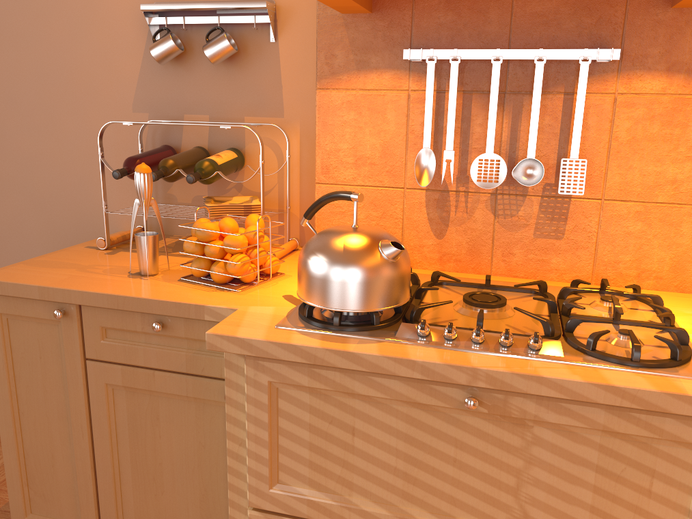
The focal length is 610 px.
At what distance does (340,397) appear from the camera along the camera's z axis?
1171 millimetres

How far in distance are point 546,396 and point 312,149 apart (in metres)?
1.08

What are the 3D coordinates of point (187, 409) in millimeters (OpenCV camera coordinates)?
(-383, 363, 1465)

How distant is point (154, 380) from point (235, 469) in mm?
319

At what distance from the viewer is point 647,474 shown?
1.04 meters

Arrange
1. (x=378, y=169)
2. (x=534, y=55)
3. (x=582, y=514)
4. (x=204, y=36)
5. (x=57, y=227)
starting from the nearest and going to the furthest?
(x=582, y=514), (x=534, y=55), (x=378, y=169), (x=204, y=36), (x=57, y=227)

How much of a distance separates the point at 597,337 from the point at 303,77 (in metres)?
1.14

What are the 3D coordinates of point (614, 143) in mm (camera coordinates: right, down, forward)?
(655, -284, 1477)

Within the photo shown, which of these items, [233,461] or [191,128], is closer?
[233,461]

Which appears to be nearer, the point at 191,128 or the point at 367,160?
the point at 367,160

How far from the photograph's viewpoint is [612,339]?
116cm

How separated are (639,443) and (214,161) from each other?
4.13ft

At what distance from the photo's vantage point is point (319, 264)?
1.19m

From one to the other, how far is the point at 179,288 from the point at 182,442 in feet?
1.25

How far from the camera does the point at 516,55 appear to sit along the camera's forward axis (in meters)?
1.46

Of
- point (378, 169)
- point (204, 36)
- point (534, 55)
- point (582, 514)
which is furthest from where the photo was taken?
point (204, 36)

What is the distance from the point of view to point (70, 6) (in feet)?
6.39

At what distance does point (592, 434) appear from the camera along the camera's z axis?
3.45 feet

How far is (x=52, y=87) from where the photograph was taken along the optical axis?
6.68ft

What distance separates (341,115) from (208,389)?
2.60 ft

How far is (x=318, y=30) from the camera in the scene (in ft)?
5.27

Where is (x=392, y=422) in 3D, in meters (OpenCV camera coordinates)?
(0.09, 0.31, 1.15)

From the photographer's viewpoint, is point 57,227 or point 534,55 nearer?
point 534,55
